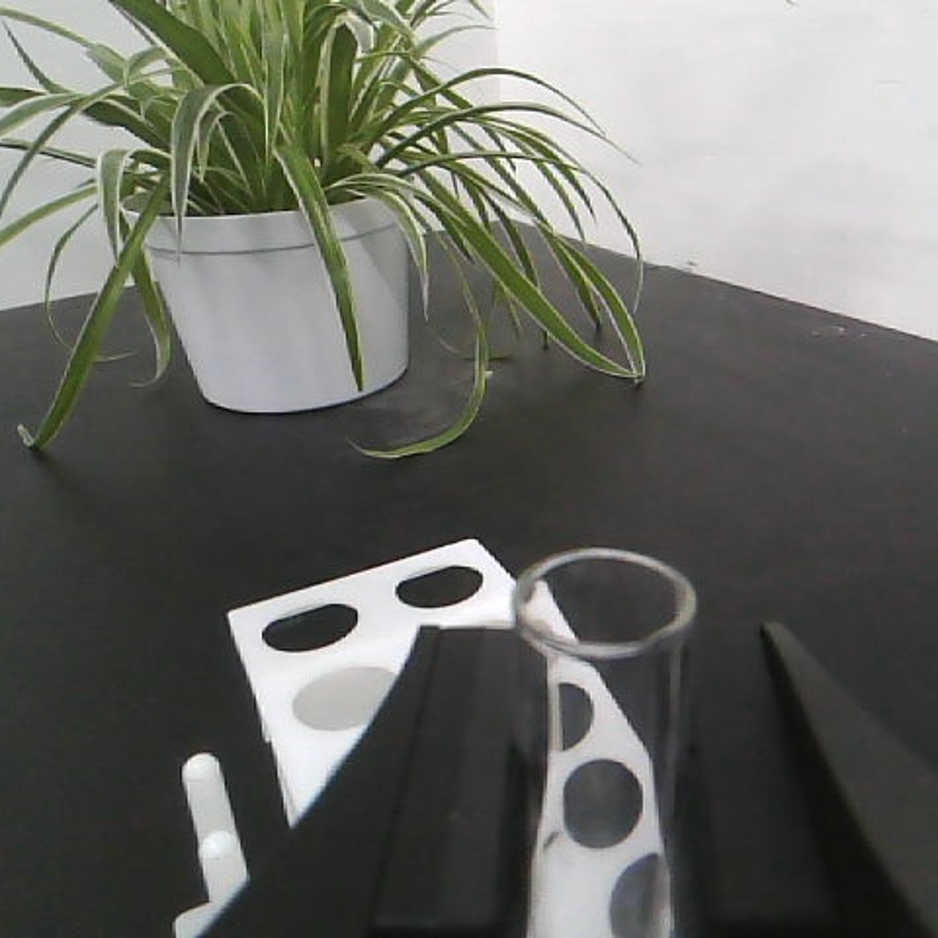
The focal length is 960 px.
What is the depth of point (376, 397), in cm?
64.6
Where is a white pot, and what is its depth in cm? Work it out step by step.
Pixel: (247, 292)
Edge pixels: (174, 318), (406, 300)
Size in pixels = √((406 - 174)² + (318 - 300)²) = 233 px
Physical size ≈ 13.9 cm
Distance = focal length · physical size / size in pixels = 960 · 13.9 / 233 = 57.3 cm
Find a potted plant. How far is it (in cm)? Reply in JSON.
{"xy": [350, 106], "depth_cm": 55.0}
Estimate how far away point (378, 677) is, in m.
0.23
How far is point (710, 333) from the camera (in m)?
0.74
